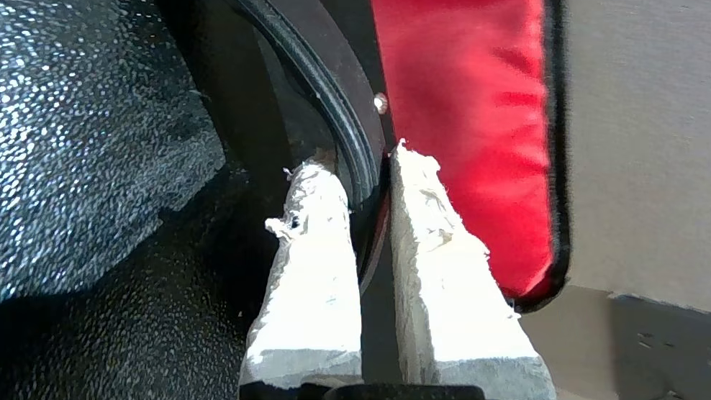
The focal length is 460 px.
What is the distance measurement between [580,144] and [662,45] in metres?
0.07

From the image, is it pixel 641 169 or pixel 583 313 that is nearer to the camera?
pixel 641 169

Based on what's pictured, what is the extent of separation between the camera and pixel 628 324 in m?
0.40

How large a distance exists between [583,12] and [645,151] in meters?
0.10

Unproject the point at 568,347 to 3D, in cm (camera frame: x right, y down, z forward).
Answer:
(20.2, 14.0, 45.5)

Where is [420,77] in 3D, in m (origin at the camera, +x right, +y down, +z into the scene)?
(0.038, -0.073, 0.277)

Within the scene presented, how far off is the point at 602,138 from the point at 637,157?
2.4 centimetres

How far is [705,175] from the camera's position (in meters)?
0.28

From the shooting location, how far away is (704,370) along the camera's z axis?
39.3cm

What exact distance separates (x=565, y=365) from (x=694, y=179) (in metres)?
0.26

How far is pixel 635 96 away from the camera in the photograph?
0.27 meters

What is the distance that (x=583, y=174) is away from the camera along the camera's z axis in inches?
12.61

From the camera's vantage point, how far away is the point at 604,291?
0.39 meters

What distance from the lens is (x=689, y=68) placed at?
0.25m

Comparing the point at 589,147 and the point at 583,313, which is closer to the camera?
the point at 589,147

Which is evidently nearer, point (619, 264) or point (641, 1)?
point (641, 1)

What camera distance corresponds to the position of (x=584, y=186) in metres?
0.33

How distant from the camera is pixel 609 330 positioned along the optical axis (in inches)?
16.24

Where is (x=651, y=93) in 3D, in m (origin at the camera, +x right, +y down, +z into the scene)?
(0.165, -0.060, 0.266)

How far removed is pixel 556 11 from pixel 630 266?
8.16 inches

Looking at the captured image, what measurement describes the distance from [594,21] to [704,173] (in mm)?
117
